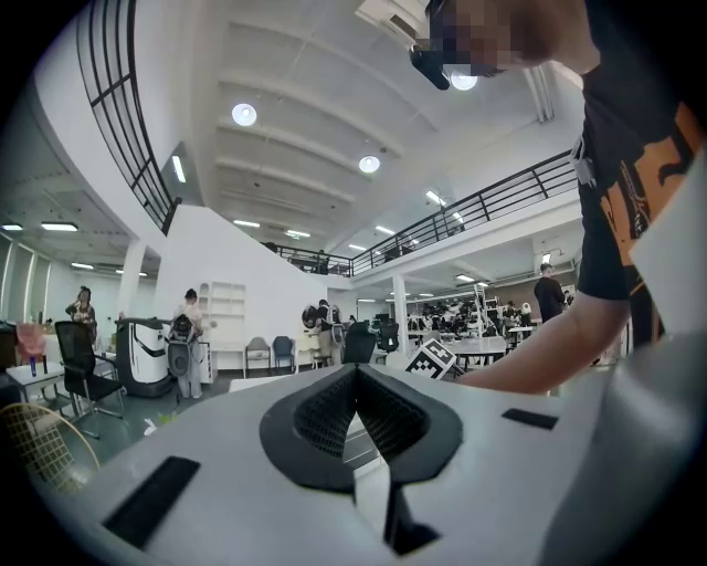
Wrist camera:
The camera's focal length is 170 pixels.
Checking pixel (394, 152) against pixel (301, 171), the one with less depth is pixel (394, 152).
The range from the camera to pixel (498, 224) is 2.4 m.
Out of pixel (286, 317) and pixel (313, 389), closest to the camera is pixel (313, 389).
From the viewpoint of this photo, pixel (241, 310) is 3.0 m away.
